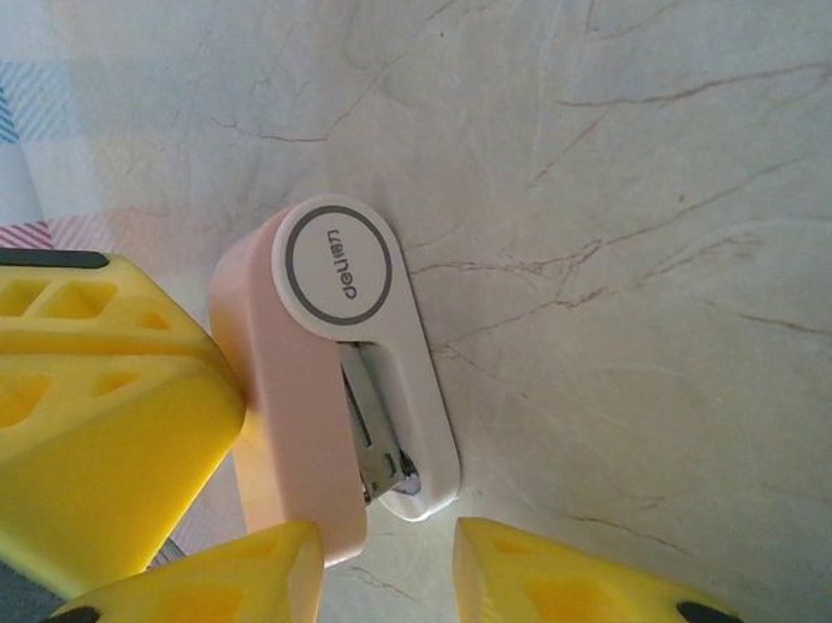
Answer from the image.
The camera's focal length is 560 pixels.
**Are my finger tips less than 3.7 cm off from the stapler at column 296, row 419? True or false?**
True.

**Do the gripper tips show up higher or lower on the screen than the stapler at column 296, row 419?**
Lower.

